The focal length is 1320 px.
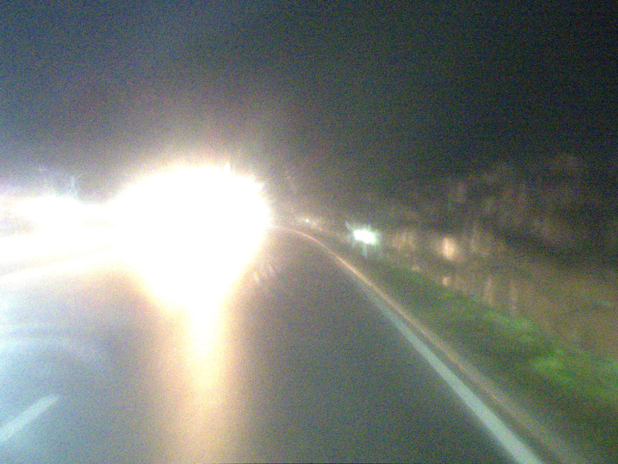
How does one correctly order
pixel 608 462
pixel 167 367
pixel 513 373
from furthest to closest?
pixel 167 367
pixel 513 373
pixel 608 462

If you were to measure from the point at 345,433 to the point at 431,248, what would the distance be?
1840 cm

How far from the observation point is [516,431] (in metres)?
9.21

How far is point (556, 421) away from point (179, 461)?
110 inches

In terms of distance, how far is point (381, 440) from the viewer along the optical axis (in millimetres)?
8836

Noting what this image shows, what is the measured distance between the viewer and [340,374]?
12.4 meters

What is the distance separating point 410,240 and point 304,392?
21.8 m

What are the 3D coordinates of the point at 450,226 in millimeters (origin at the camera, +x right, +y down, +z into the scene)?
(2632, -104, 24531)

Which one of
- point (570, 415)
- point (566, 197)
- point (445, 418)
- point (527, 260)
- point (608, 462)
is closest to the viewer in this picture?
point (608, 462)

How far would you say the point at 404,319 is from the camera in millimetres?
18719

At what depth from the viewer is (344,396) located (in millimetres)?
11067

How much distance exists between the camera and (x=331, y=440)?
8.88 m

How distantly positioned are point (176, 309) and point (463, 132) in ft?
118

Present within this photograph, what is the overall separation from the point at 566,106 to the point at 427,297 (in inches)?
744

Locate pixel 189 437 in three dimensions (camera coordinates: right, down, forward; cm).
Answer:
(-80, 136, 885)

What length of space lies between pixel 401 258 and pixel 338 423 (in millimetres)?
23905

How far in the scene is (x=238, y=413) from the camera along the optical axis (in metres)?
10.1

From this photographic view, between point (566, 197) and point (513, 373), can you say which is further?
point (566, 197)

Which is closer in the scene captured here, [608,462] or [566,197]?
[608,462]

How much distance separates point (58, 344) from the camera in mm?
14601

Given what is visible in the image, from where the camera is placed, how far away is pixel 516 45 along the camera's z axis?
49876 mm

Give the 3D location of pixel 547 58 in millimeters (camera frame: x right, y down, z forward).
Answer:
(6974, -5027, 38727)
